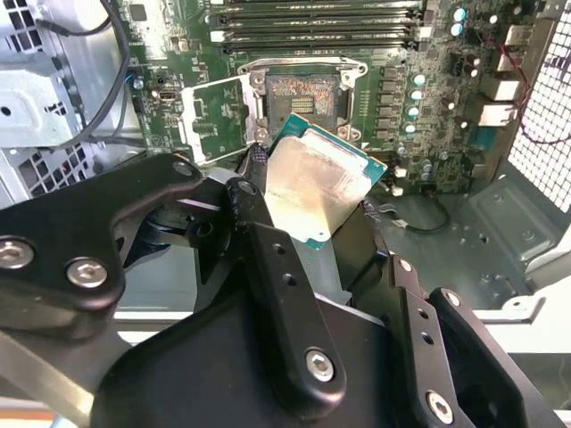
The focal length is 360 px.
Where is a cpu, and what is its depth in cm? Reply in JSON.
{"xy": [317, 183], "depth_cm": 14.2}
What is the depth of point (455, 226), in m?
0.30
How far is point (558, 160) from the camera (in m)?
0.23
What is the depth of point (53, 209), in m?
0.07
